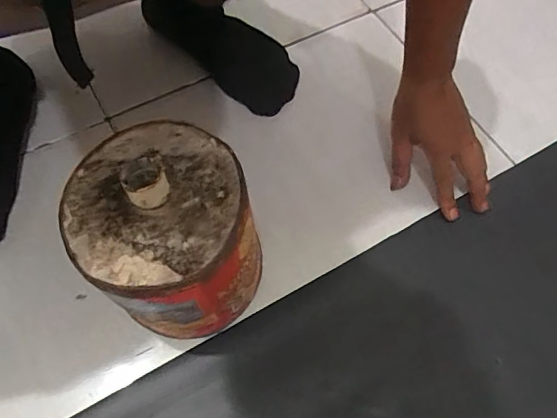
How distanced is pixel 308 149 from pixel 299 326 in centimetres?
21.5

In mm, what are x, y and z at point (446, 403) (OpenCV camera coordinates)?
(156, 182, 447)

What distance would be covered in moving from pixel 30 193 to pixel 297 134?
31.7cm

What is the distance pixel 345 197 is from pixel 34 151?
0.369m

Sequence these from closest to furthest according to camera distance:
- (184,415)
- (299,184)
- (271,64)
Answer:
1. (184,415)
2. (299,184)
3. (271,64)

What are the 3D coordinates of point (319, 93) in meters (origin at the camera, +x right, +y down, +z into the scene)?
(0.053, -0.150, 0.624)

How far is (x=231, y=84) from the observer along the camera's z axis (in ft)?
1.999

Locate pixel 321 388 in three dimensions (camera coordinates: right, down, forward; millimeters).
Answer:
(42, 176, 468)

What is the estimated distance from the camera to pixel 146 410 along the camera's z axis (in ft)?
1.454

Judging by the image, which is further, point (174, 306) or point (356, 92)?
point (356, 92)

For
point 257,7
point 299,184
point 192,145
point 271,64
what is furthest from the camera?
point 257,7

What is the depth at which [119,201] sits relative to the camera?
364 mm

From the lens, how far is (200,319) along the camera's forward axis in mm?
418

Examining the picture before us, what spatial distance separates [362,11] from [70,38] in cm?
41.5

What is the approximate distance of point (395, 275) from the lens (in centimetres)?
49.8

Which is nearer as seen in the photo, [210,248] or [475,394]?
[210,248]

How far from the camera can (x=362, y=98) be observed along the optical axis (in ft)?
2.035

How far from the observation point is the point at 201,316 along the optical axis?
414 millimetres

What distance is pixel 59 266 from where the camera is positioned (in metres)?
0.502

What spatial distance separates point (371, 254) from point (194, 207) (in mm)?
220

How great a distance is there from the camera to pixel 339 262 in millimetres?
515

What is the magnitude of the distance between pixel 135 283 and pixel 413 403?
286 millimetres

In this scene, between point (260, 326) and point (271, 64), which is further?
point (271, 64)
